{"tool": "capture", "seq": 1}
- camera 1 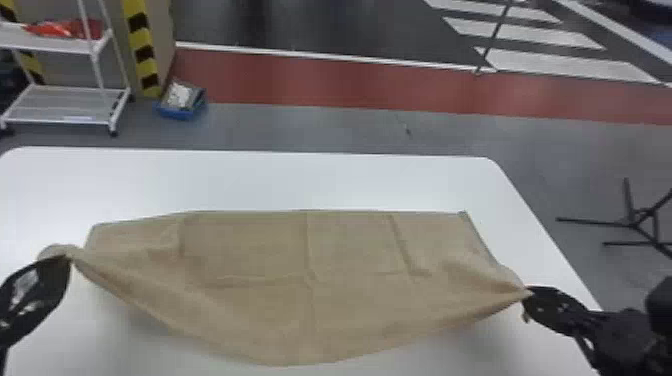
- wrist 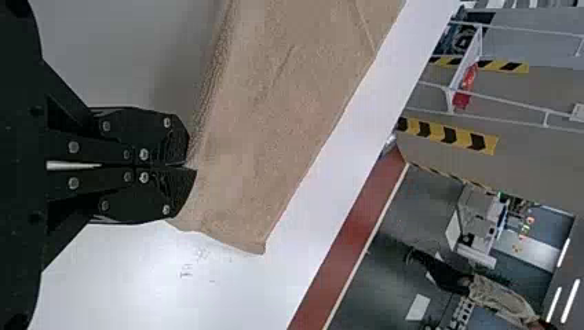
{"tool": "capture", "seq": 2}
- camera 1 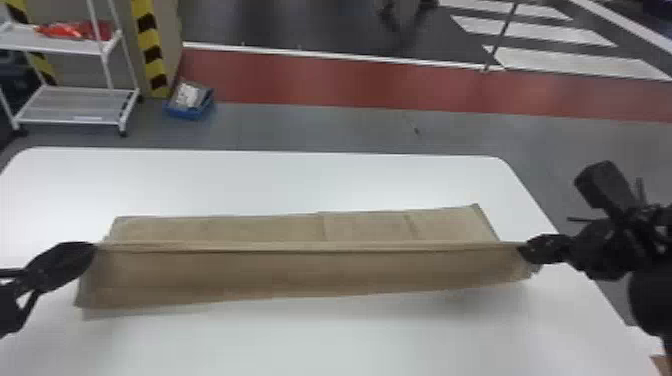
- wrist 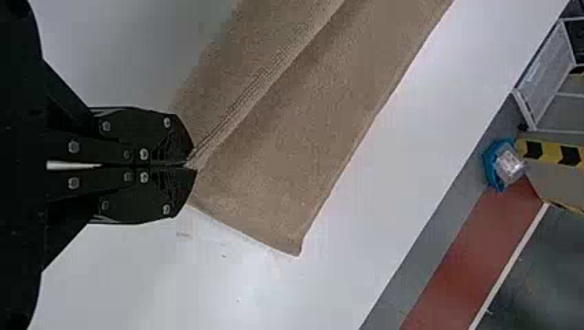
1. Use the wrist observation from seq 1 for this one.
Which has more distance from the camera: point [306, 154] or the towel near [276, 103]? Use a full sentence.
When the towel near [276, 103] and point [306, 154] are compared by camera distance, the farther is point [306, 154].
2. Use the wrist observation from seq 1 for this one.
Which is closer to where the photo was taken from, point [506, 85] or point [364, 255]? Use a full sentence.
When point [506, 85] and point [364, 255] are compared by distance to the camera, the closer is point [506, 85].
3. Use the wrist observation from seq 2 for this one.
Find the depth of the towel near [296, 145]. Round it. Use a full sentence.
The towel near [296, 145] lies at roughly 33 centimetres from the camera.
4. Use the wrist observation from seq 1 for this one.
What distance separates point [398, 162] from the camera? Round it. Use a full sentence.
The scene depth at point [398, 162] is 299 centimetres.
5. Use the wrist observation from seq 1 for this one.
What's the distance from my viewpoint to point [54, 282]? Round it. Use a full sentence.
The image puts point [54, 282] at a depth of 26 centimetres.
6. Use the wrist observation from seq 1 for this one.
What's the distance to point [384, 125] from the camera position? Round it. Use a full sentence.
Seen from the camera, point [384, 125] lies at a depth of 64 centimetres.
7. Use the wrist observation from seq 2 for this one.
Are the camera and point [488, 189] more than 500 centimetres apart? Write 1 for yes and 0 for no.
0
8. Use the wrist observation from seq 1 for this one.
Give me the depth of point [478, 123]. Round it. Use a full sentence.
The camera is separated from point [478, 123] by 208 centimetres.
